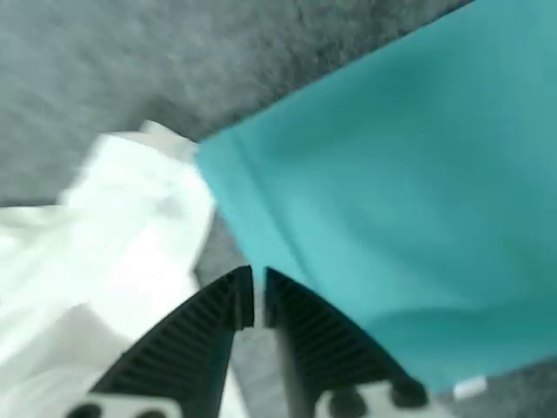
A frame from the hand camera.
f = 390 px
Please report the distance between the lens and the teal shirt seen at [392, 192].
Answer: 0.178 m
For the point at [383, 371] and the white shirt seen at [114, 226], whose distance to the camera is larger?
Answer: the white shirt seen at [114, 226]
Camera distance of the point at [382, 140]?
Answer: 0.175 m
Estimate the real-world distance between the white shirt seen at [114, 226] and the teal shirt seen at [392, 192].
Answer: 0.121 m
Depth reading at the point at [433, 40]?
Answer: 0.167 m
Could you estimate how far the point at [487, 303] is from the camera?
Answer: 0.179 m
In this picture, how far from the camera is the point at [506, 295]?
Answer: 0.178 m
